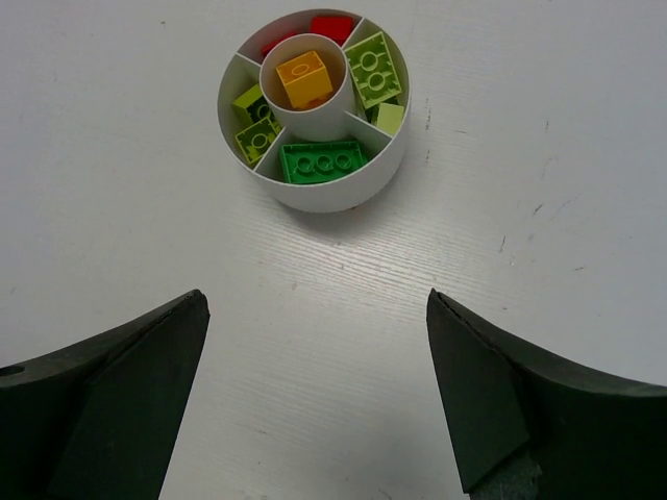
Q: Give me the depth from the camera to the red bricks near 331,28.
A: Around 31.5 cm
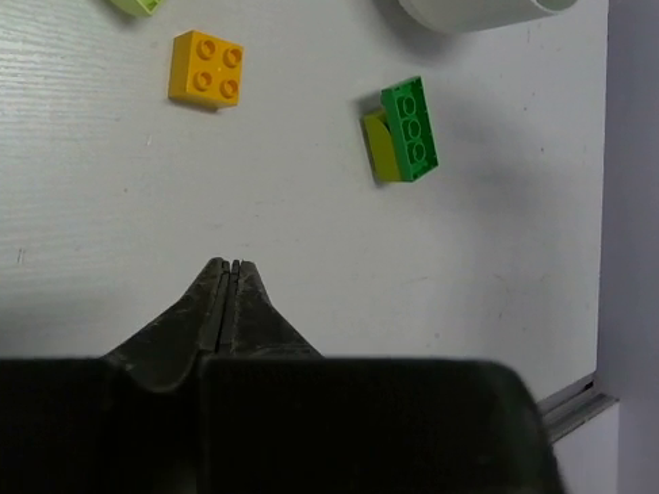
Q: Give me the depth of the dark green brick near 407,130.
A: Around 34.7 cm
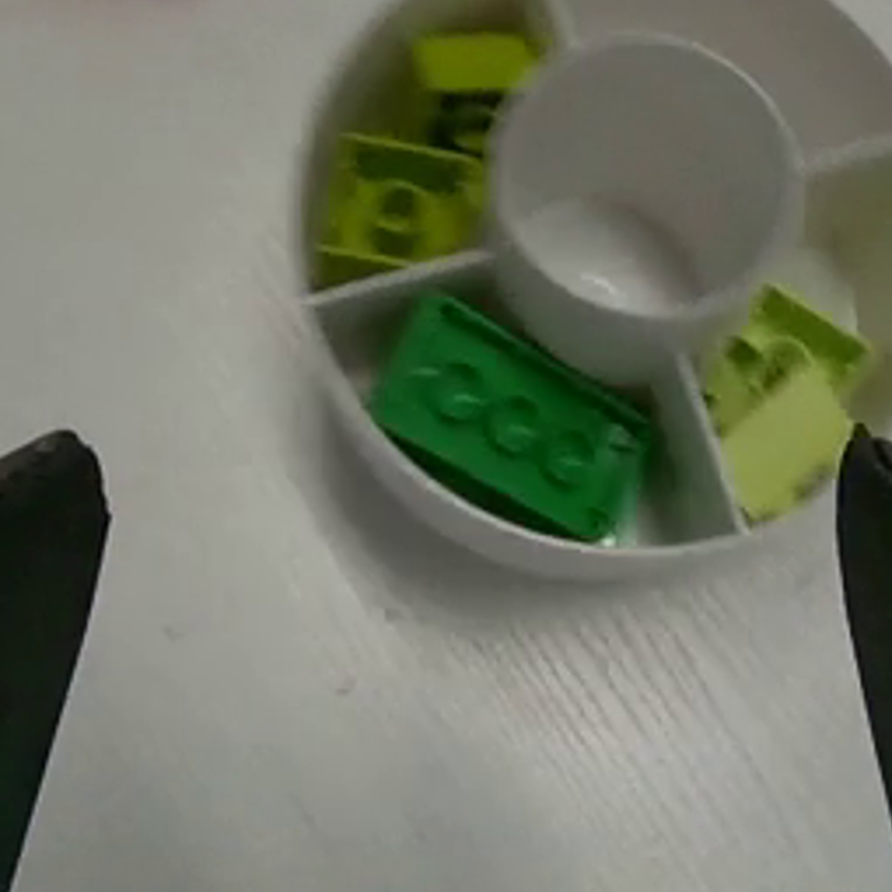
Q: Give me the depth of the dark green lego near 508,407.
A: Around 30.8 cm
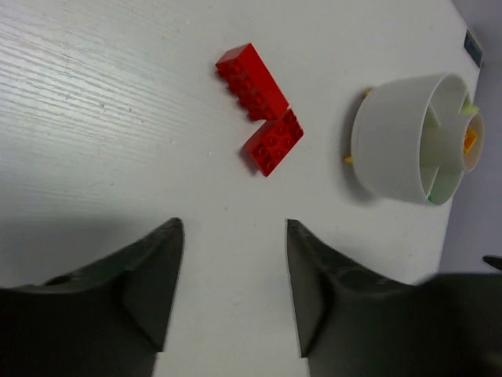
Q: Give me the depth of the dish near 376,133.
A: Around 33.4 cm
